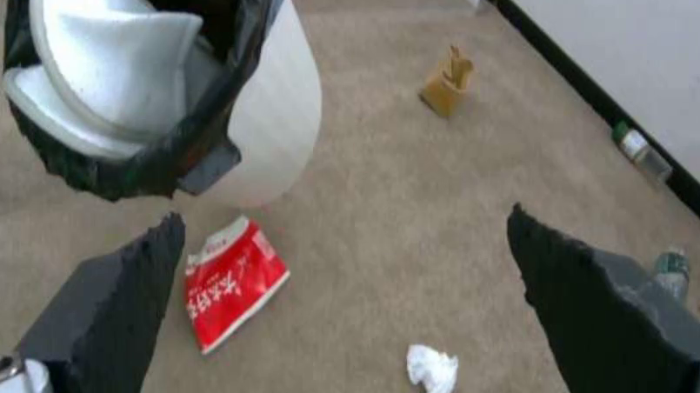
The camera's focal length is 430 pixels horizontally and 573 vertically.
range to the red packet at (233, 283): 61 cm.
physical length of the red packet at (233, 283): 15 cm.
